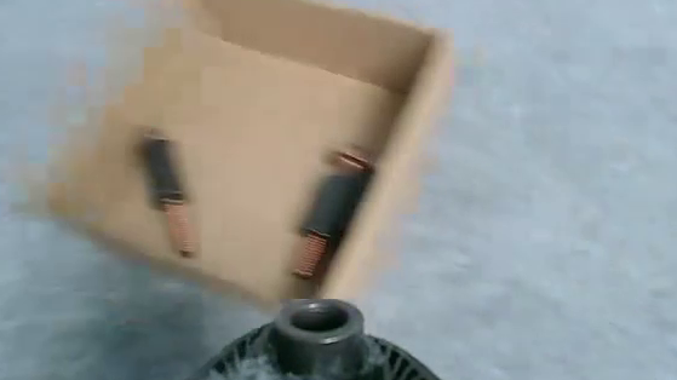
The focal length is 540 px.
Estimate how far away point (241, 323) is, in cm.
26.4
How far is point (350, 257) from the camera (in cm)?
21.9
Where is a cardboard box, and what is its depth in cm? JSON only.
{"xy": [267, 78], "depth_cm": 32.5}
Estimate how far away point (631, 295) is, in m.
0.254
